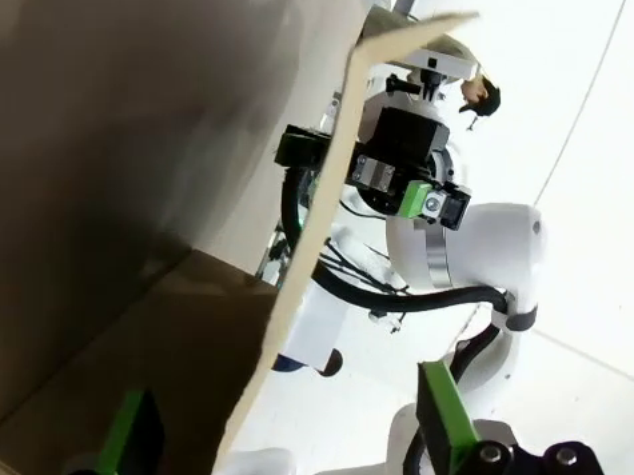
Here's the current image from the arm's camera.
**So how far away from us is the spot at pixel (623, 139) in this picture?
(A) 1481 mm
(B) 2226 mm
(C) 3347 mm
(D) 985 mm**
(C) 3347 mm

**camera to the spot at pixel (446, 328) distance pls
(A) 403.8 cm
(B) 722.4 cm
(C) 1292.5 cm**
(A) 403.8 cm

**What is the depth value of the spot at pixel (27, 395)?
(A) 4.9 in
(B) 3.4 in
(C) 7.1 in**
(C) 7.1 in

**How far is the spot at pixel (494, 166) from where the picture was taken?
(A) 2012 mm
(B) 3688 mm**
(B) 3688 mm

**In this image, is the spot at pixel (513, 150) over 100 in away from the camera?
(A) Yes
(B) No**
(A) Yes

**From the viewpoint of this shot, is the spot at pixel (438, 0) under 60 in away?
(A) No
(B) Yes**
(A) No

